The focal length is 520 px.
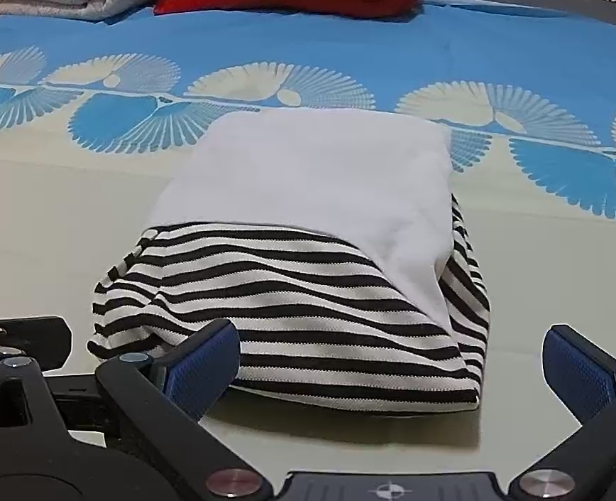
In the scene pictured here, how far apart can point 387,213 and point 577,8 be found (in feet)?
3.580

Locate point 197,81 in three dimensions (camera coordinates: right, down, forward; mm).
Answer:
(-172, -249, 761)

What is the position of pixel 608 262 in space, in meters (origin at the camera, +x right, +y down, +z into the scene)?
(0.267, 0.015, 0.421)

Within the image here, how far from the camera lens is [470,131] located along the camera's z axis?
2.043 ft

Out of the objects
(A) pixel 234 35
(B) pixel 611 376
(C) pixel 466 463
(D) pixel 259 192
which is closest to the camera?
(B) pixel 611 376

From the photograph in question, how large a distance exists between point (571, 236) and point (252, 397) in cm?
32.3

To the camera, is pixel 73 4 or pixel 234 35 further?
pixel 73 4

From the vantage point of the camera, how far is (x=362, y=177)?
387mm

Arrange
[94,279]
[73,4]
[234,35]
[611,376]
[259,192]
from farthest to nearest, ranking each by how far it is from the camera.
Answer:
[73,4]
[234,35]
[94,279]
[259,192]
[611,376]

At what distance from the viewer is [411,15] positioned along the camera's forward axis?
0.996 m

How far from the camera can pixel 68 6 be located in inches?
41.82

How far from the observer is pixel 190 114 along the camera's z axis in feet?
2.229

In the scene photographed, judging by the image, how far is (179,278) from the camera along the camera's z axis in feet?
1.109

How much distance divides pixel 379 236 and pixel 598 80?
64.6 centimetres

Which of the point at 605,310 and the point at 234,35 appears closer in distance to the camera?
the point at 605,310

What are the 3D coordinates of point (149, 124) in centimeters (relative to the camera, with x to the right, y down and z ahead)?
(-21.1, -16.0, 66.0)

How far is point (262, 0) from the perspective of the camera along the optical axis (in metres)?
1.007

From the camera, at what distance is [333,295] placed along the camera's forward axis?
1.033 ft

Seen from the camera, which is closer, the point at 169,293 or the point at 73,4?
the point at 169,293

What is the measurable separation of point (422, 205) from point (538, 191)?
0.209 m

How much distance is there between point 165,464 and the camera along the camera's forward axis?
0.220 feet

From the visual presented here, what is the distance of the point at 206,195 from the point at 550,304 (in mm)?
278

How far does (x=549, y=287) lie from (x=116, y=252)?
0.377 m
